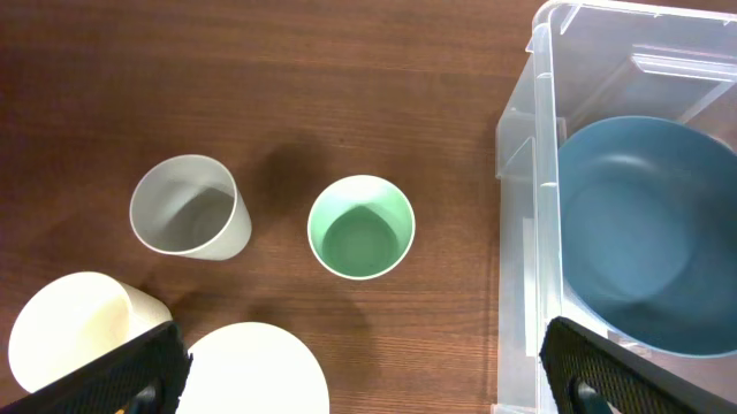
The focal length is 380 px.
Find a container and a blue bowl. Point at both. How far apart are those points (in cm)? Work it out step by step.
Container: at (628, 59), depth ~ 30.1 cm
Blue bowl: at (648, 173), depth ~ 36.7 cm
Difference in the image plane ~ 10.9 cm
Depth difference = 36.7 - 30.1 = 6.6 cm
Straight-line distance = sqrt(difference in the image plane**2 + depth difference**2) = sqrt(10.9**2 + 6.6**2) = 12.7 cm
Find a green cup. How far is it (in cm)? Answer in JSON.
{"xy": [362, 216], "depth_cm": 34.3}
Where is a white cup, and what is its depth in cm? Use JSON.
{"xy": [190, 220], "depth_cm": 34.1}
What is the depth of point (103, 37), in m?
0.424
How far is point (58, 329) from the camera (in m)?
0.271
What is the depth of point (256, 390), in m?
0.306
